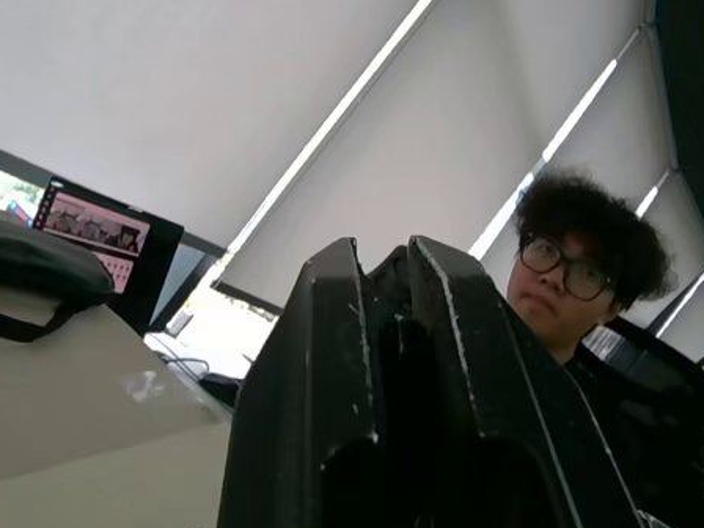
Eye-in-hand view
Please tell me the depth of the spot at pixel (348, 291) as seen from the camera.
a: 76.6 centimetres b: 35.2 centimetres c: 16.1 centimetres d: 7.4 centimetres
d
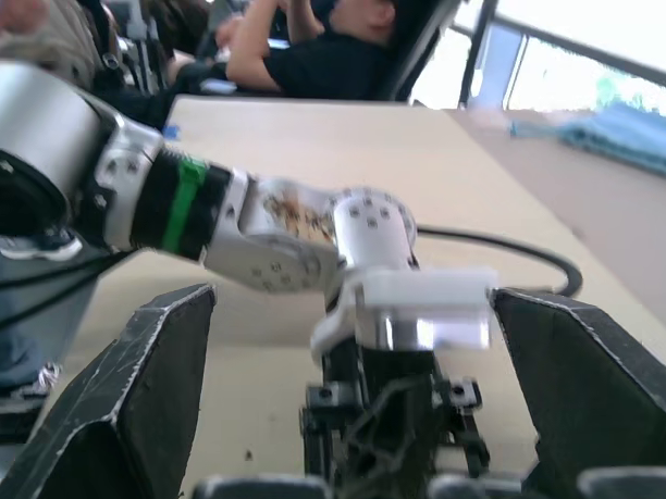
Please tell me the depth of the spot at pixel (341, 399) as seen from the camera.
a: 8.2 centimetres b: 16.5 centimetres
b
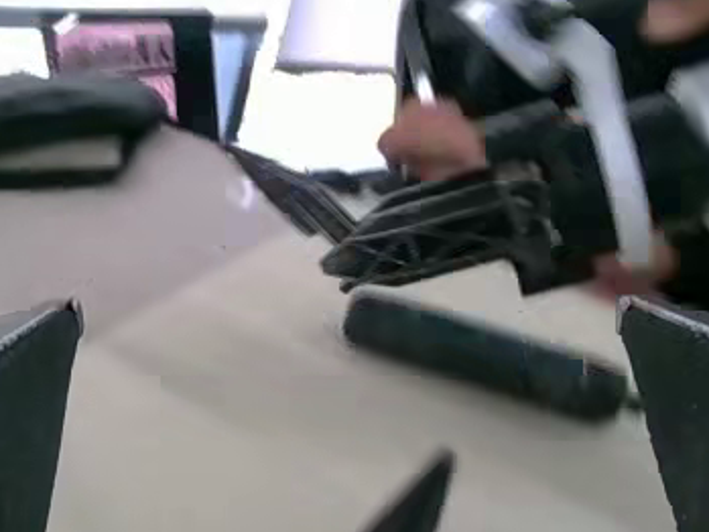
Please tell me the depth of the spot at pixel (695, 451) as seen from the camera.
a: 5.9 centimetres b: 13.0 centimetres c: 8.8 centimetres
c
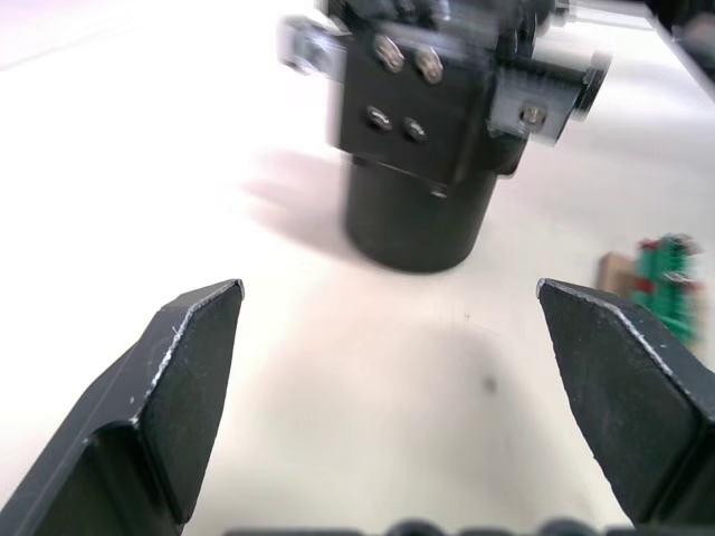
Please tell me the depth of the spot at pixel (634, 258) as seen from the camera.
a: 16.8 centimetres b: 8.2 centimetres
a
